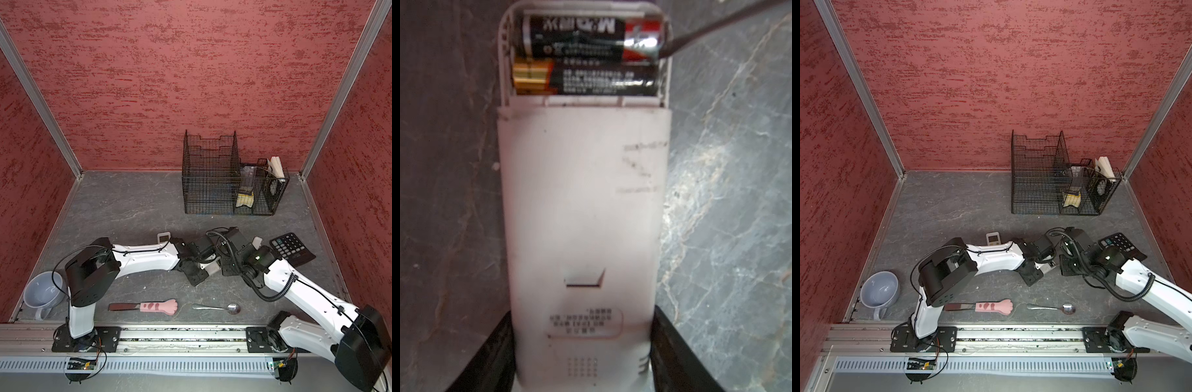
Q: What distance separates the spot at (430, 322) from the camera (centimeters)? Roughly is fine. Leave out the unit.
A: 9
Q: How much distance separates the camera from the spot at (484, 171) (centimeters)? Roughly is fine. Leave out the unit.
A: 8
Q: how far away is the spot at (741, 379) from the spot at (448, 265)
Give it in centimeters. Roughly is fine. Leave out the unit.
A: 14
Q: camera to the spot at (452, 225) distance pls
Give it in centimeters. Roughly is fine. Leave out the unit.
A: 9
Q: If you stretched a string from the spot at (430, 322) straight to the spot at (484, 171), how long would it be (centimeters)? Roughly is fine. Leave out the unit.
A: 7
